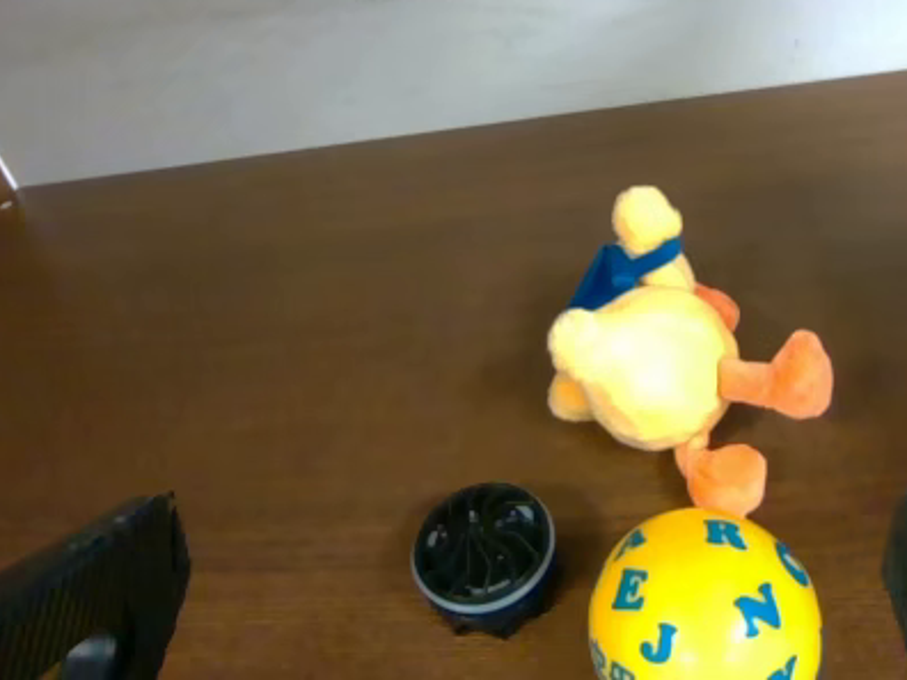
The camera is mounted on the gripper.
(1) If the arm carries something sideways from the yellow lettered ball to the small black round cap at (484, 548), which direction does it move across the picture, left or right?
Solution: left
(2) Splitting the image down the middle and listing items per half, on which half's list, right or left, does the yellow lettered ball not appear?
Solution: left
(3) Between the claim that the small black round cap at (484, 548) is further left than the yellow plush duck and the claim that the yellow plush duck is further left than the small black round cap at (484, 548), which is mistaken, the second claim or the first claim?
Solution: the second claim
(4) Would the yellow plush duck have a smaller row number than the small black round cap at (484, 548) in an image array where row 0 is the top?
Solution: yes
